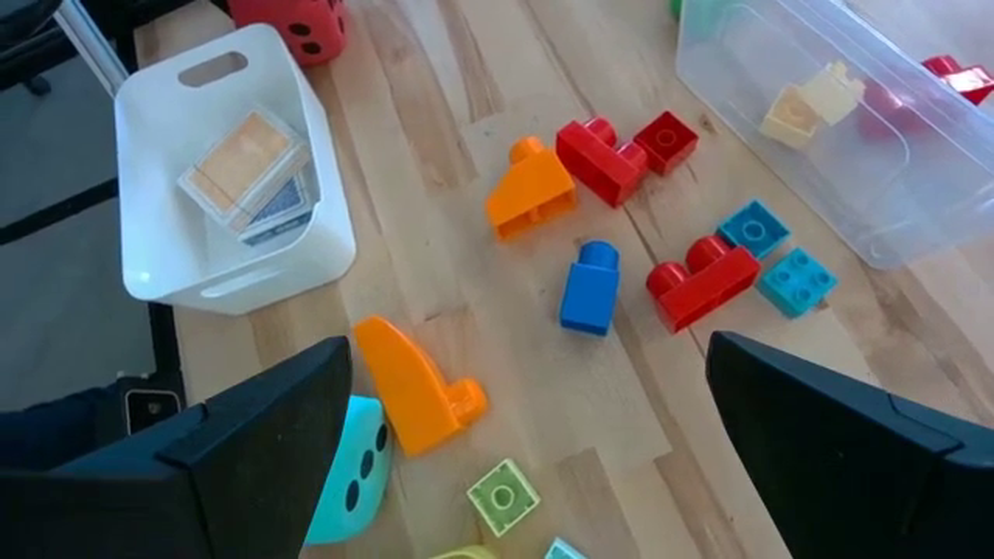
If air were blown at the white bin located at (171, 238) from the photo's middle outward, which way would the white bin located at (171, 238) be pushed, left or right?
left

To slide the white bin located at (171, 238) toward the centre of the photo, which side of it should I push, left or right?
left

